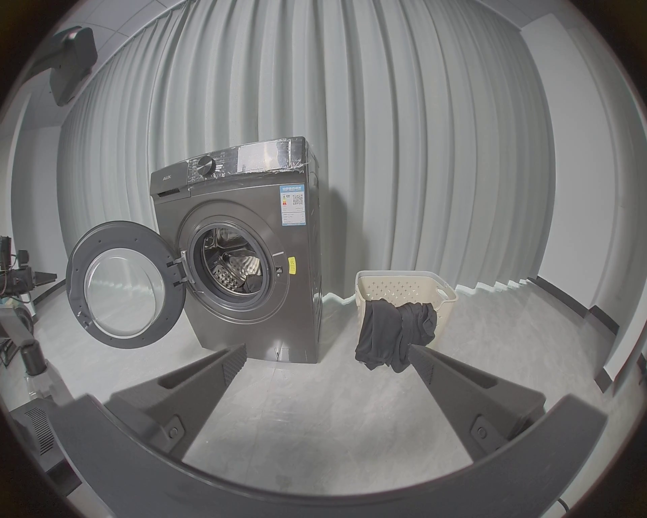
Seen from the camera, the spot at pixel (419, 226) lies at a depth of 98.7 cm.
The spot at pixel (460, 196) has a depth from the camera of 92.4 cm.
The distance between the camera and the spot at pixel (228, 180) comes out to 43.6 cm.
Of the spot at pixel (363, 406) and the spot at pixel (385, 167), the one nearer the lens is the spot at pixel (363, 406).
From the viewpoint of this photo, the spot at pixel (327, 242) is 106.9 cm away.
